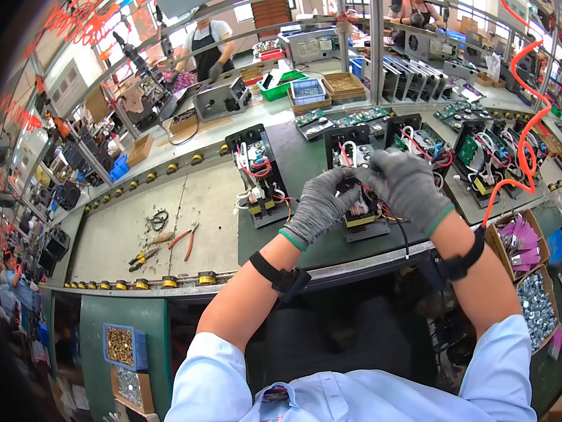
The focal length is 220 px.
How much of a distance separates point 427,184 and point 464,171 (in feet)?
1.320

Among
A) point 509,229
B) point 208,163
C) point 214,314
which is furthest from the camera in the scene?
point 208,163

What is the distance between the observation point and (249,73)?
1452 millimetres

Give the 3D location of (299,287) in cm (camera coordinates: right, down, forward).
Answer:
(3.0, 13.8, 37.3)

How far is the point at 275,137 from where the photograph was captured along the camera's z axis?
2.510 ft

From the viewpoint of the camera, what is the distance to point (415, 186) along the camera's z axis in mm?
251

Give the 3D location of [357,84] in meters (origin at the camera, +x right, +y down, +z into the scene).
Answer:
(0.331, -0.587, 0.821)

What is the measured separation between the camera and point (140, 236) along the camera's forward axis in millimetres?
800

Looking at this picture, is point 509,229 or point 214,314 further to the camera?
point 509,229

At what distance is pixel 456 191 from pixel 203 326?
703 millimetres

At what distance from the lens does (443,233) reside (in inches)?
8.94

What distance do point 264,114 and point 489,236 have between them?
38.36 inches

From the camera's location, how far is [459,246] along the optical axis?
0.694 feet

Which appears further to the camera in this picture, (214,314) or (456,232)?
(214,314)

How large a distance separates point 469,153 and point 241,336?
720mm

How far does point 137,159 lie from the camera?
1.071m

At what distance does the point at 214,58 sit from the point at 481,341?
1.993m

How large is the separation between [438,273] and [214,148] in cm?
92.9

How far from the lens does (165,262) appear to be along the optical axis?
27.24 inches

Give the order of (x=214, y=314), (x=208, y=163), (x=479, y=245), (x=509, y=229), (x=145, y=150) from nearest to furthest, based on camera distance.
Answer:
(x=479, y=245) < (x=214, y=314) < (x=509, y=229) < (x=208, y=163) < (x=145, y=150)

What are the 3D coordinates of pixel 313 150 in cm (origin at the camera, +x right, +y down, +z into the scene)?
(10.4, -19.8, 68.4)

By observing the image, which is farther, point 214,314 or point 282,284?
point 282,284

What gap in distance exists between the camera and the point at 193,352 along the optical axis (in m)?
0.238
